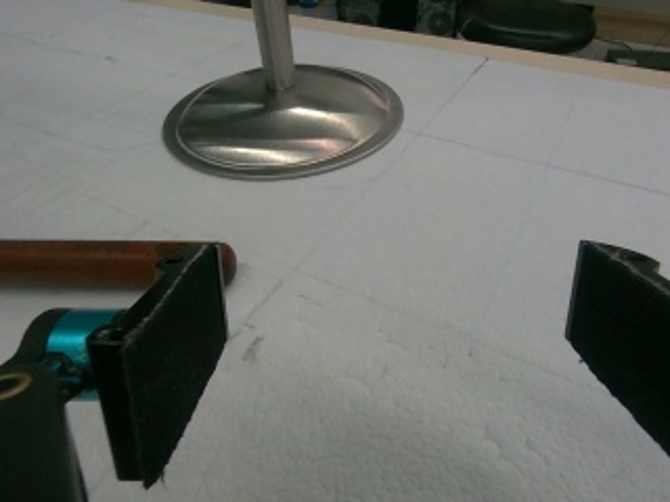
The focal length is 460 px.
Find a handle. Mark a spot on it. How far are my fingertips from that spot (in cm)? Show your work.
Where the fingertips would meet: pixel (384, 277), depth ≈ 11.2 cm
Handle: pixel (99, 264), depth ≈ 17.5 cm
Ahead = object depth - fingertip depth = 17.5 - 11.2 = 6.3 cm
Right of the fingertips ≈ -10.5 cm
Down from the fingertips ≈ -0.1 cm
Total distance = √(ahead² + right² + down²) = √(6.3² + (-10.5)² + (-0.1)²) = 12.2 cm
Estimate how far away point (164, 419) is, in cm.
7.3
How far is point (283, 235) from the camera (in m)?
0.200
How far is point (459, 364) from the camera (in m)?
0.149
